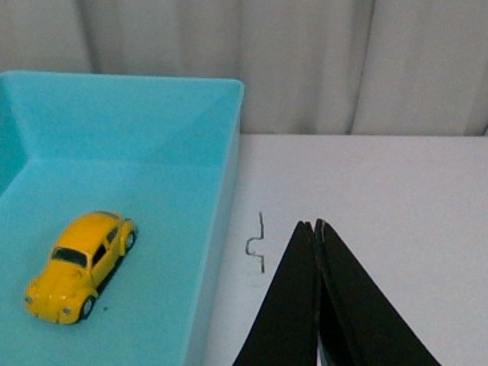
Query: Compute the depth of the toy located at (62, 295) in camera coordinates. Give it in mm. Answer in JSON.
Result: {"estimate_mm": 373}
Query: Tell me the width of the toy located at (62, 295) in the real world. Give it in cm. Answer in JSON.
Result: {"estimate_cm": 4.5}
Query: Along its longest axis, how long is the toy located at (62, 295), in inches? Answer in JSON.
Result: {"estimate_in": 3.6}
